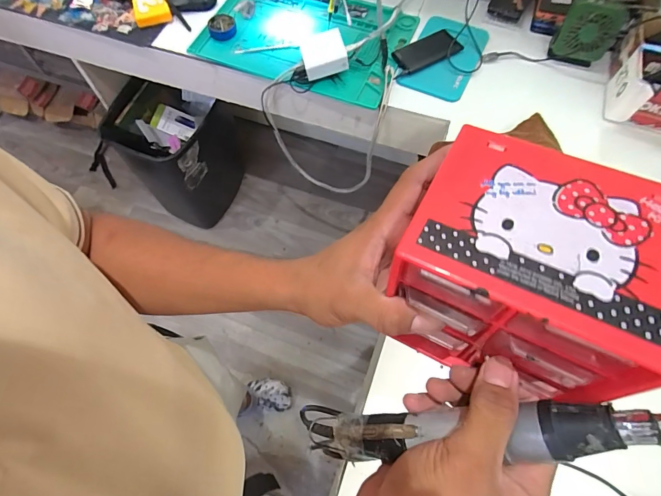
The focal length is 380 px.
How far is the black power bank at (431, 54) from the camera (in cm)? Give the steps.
Edge pixels: (397, 65), (456, 39)
True span ≈ 14.1 cm
Span in the image = √((456 - 397)² + (65 - 39)²) = 64 px
Distance from the camera = focal length × true span / span in the image = 380 × 14.1 / 64 = 83.7 cm
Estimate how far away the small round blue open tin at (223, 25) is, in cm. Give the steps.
Edge pixels: (207, 27), (236, 27)
True span ≈ 6.6 cm
Span in the image = 236 - 207 = 29 px
Distance from the camera = focal length × true span / span in the image = 380 × 6.6 / 29 = 86.5 cm
